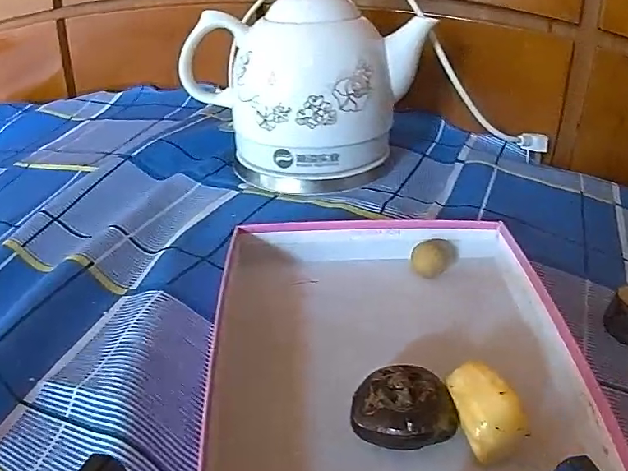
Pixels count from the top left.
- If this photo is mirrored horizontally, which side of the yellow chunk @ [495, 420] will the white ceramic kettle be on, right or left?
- right
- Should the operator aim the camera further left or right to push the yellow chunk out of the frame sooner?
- left
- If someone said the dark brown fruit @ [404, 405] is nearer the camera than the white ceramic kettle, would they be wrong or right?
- right
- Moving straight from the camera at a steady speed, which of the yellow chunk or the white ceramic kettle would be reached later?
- the white ceramic kettle
